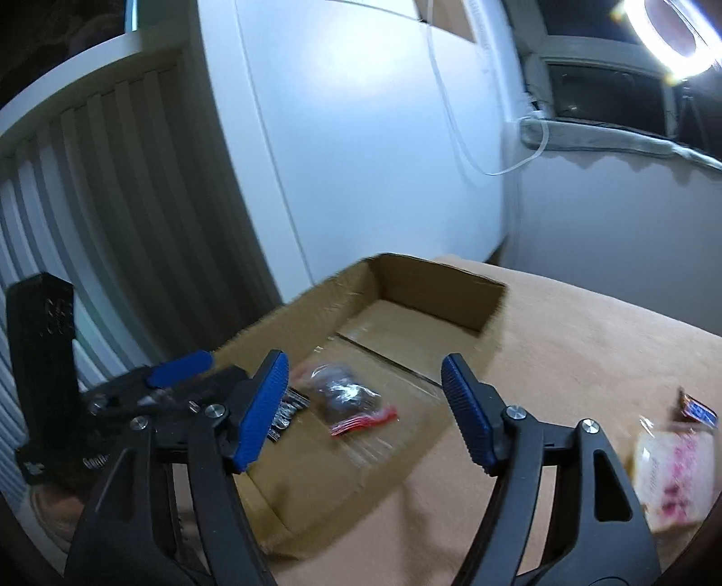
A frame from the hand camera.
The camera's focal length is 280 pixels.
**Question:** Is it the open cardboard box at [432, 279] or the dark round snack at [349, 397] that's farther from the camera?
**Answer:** The open cardboard box.

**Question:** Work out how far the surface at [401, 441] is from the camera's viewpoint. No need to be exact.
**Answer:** 0.17 metres.

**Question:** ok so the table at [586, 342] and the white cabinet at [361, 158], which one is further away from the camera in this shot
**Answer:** The white cabinet.

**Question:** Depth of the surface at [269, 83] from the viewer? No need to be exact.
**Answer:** 0.19 metres.

